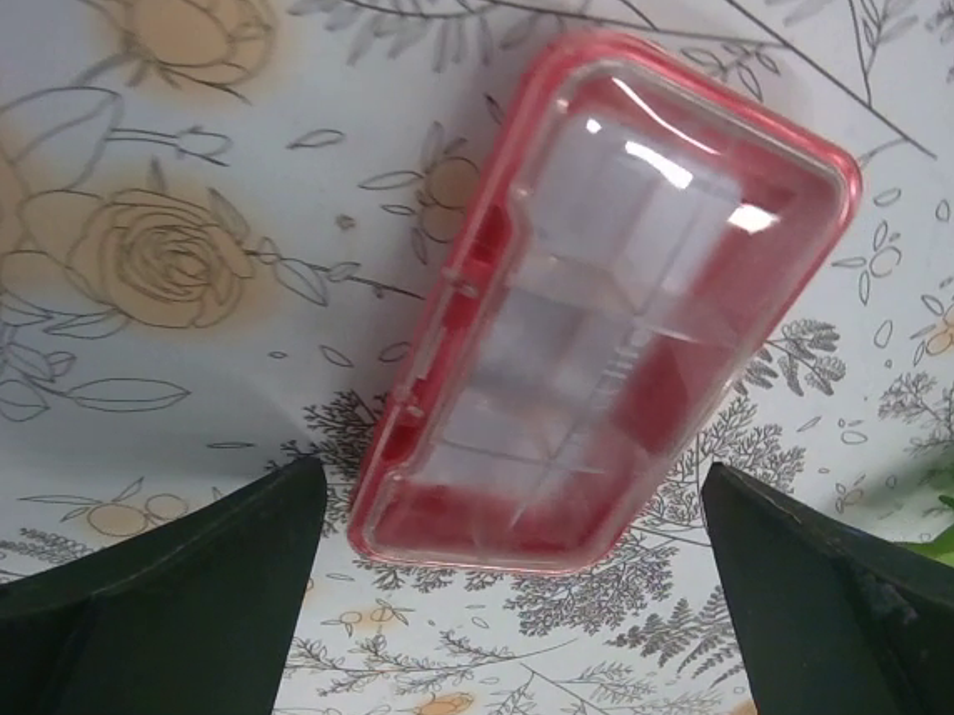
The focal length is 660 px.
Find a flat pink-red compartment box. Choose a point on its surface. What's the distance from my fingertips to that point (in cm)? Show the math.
Where the fingertips would meet: at (514, 478), depth ~ 14.9 cm
Flat pink-red compartment box: at (609, 294), depth ~ 13.2 cm
Ahead = object depth - fingertip depth = 13.2 - 14.9 = -1.7 cm
Right of the fingertips ~ 1.9 cm
Down from the fingertips ~ -3.9 cm
Straight-line distance = sqrt(ahead**2 + right**2 + down**2) = sqrt((-1.7)**2 + 1.9**2 + (-3.9)**2) = 4.7 cm
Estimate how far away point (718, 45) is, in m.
0.114
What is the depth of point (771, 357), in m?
0.166
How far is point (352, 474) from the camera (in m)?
0.155
